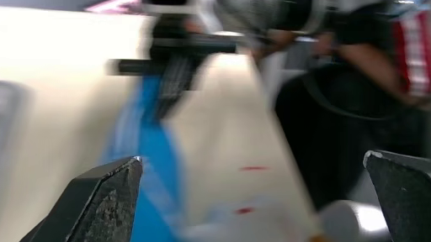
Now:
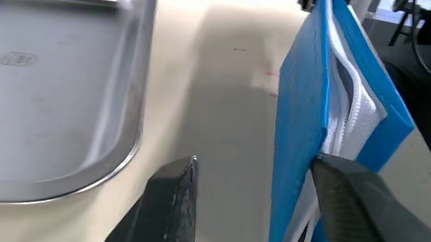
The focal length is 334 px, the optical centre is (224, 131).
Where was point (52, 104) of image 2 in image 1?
out of view
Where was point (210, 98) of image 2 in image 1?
hidden
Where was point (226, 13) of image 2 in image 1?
[111, 92]
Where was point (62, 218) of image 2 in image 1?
out of view
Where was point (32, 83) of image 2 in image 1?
out of view
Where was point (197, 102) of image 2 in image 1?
hidden
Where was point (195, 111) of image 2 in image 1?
hidden
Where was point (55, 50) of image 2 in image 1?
out of view
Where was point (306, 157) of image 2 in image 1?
on the gripper
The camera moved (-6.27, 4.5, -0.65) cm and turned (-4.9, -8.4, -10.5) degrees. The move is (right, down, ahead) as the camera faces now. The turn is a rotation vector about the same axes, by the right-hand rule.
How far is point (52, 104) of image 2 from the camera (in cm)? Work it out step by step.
Same point in image 1: out of view, so can't triangulate
Depth by eye ≈ 22.4 cm
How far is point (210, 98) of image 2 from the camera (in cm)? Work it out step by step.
Same point in image 1: hidden, so can't triangulate
Depth by eye ≈ 26.1 cm
